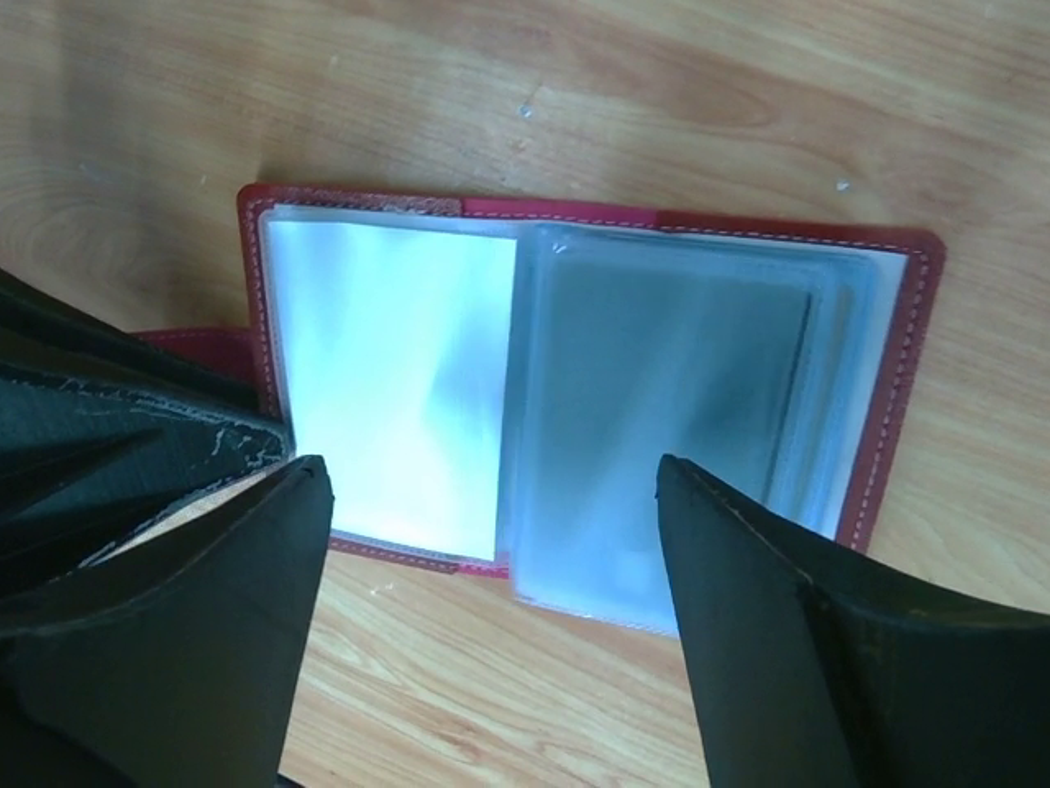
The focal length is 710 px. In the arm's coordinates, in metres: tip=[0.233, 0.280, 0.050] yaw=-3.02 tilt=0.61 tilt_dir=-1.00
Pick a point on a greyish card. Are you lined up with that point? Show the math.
Greyish card: at (668, 386)
Spot straight below the gripper: (507, 423)
Error right in the picture: about 0.039 m
Error up in the picture: about 0.013 m
Picture right, in the arm's axes = (cos(yaw), sin(yaw)) = (cos(-3.02), sin(-3.02)) = (-0.993, -0.121)
Picture up, in the arm's axes = (-sin(yaw), cos(yaw)) = (0.121, -0.993)
Move = error right * picture right + error up * picture up = 0.039 * (-0.993, -0.121) + 0.013 * (0.121, -0.993) = (-0.037, -0.018) m
Target = tip + move = (0.233, 0.280) + (-0.037, -0.018) = (0.196, 0.262) m
Length of the move = sqrt((-0.037)^2 + (-0.018)^2) = 0.041 m
Lined up (within 0.02 m)? 0.041 >= 0.02, so no
